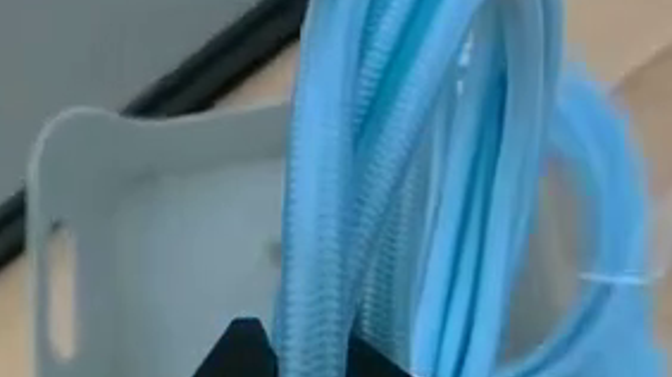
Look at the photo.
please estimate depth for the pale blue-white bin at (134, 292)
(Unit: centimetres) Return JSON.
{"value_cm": 34.6}
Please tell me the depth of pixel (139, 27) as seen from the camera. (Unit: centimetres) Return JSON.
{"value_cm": 138.8}
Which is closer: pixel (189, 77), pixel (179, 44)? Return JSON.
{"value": "pixel (189, 77)"}
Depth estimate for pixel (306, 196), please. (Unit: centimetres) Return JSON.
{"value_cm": 8.0}
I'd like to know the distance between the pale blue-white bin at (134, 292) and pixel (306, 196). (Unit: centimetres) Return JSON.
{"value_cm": 28.4}
